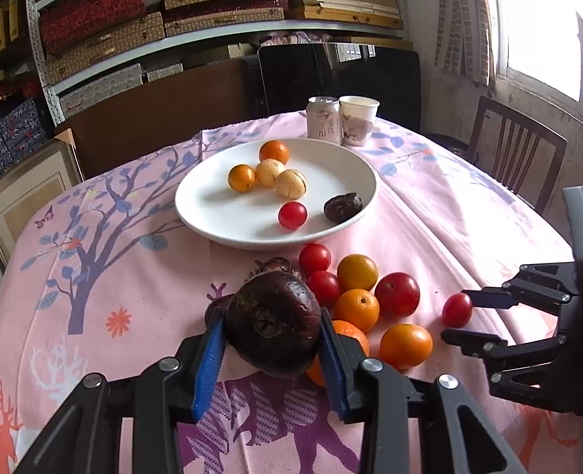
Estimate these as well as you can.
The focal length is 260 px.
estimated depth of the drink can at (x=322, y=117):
16.3 in
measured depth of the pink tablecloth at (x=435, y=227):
11.3 in
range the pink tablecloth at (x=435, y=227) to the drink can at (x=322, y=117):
10.2 in
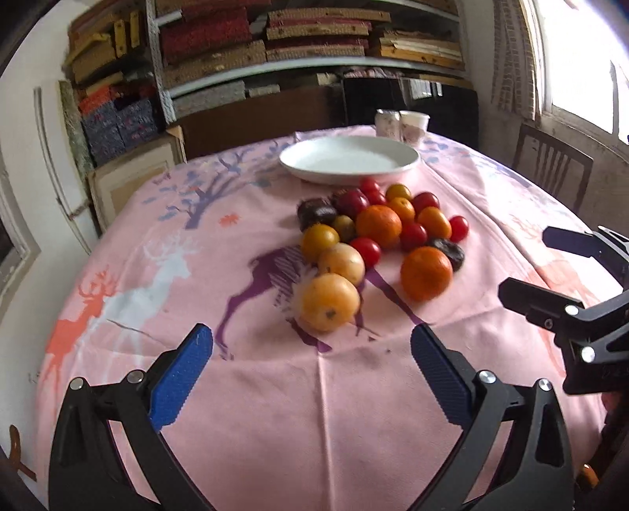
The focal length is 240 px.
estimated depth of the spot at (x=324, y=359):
6.2 in
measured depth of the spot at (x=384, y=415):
4.9 in
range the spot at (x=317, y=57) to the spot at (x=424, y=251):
51.1 in
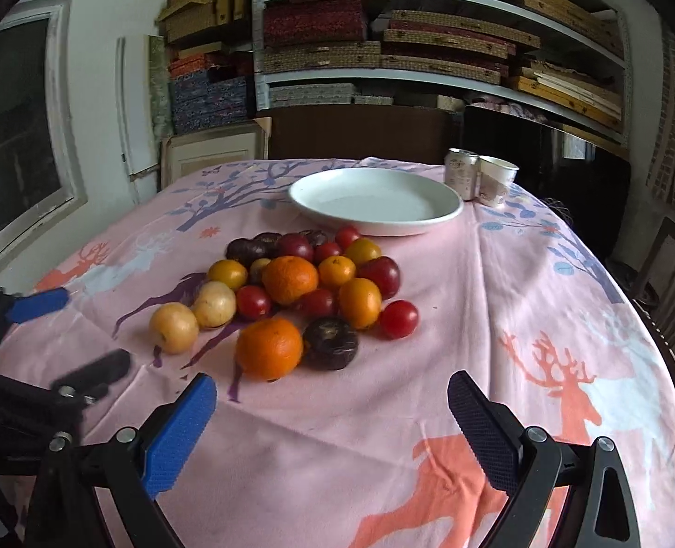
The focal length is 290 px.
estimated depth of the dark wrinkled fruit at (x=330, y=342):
7.5 in
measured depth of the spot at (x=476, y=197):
19.1 in
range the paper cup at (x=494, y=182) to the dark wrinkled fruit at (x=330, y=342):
16.8 in
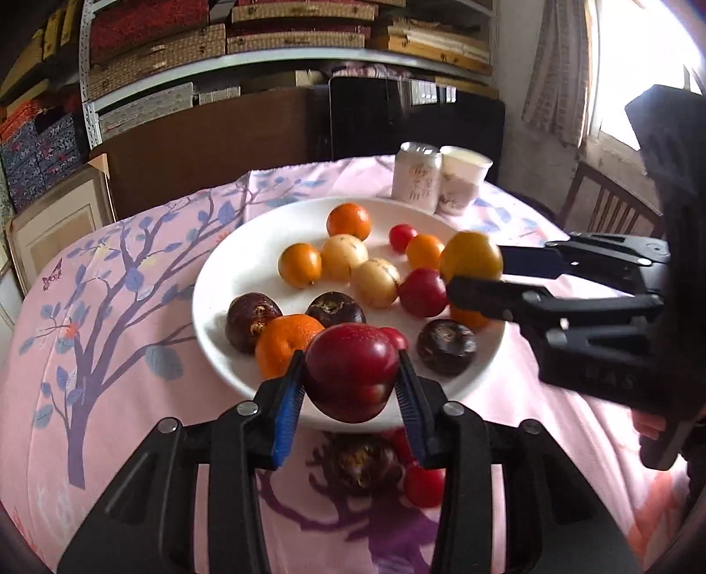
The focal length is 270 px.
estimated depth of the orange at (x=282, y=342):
5.7 in
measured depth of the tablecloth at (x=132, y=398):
5.8 in
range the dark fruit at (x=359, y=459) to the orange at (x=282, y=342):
3.0 in
